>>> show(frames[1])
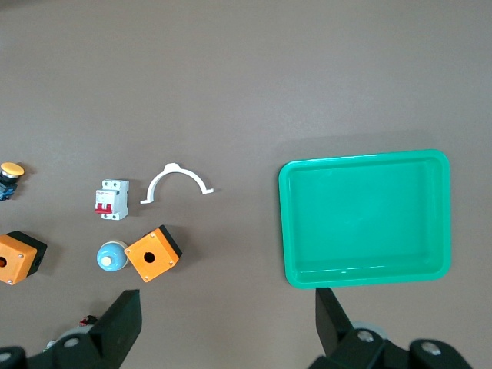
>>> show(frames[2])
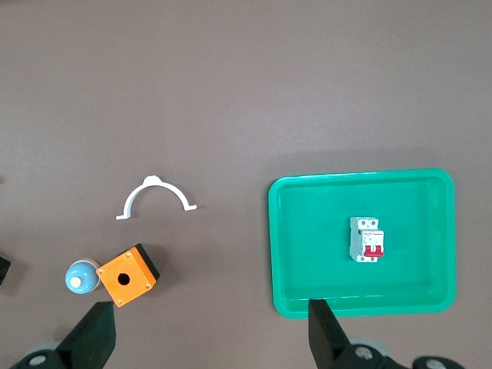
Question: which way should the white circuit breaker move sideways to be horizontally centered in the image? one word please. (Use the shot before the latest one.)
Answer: right

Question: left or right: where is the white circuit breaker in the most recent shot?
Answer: right

